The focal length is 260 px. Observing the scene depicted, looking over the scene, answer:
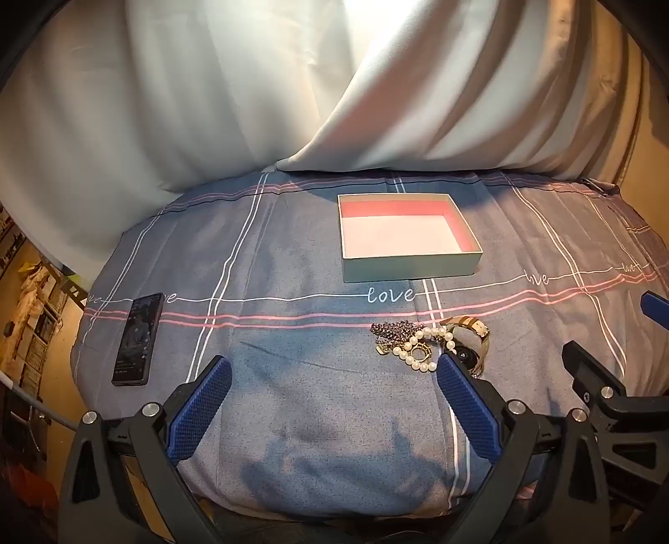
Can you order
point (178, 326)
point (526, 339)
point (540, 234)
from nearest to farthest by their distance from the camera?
1. point (526, 339)
2. point (178, 326)
3. point (540, 234)

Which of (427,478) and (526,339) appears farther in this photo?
(526,339)

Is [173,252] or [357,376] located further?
[173,252]

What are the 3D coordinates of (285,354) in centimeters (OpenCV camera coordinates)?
(-5.6, 8.4, 28.5)

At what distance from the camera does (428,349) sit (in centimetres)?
27.7

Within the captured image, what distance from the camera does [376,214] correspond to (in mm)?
443

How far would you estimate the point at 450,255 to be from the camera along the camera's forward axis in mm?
317

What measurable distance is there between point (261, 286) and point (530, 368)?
1.252 ft

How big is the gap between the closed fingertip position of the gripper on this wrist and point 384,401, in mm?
148

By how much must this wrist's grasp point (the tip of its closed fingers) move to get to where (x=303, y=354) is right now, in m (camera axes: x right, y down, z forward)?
(-0.035, 0.048, 0.154)

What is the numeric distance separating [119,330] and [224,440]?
289 mm

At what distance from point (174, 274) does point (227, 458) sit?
0.333 m

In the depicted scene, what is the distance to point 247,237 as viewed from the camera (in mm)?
444

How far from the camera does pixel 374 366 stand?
268mm

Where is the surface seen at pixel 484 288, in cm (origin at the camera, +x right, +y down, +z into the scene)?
(22.0, 0.9, 32.9)

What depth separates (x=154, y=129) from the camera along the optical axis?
37.0 cm

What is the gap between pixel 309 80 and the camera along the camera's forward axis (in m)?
0.391

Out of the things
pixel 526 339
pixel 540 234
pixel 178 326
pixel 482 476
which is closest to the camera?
pixel 482 476

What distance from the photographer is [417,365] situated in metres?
0.262

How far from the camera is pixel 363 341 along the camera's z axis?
292 millimetres

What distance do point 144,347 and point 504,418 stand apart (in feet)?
1.320

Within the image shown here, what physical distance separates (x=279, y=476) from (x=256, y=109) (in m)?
0.572

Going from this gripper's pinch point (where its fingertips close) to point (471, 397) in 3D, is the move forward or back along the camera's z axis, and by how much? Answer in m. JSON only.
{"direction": "back", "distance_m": 0.056}

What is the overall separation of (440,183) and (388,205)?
0.175m

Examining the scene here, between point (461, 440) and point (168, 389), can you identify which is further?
point (168, 389)

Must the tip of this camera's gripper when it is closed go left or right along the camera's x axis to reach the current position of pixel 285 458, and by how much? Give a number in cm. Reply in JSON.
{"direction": "left", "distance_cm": 4.7}

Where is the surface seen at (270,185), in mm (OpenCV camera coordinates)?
(-147, -223, 553)
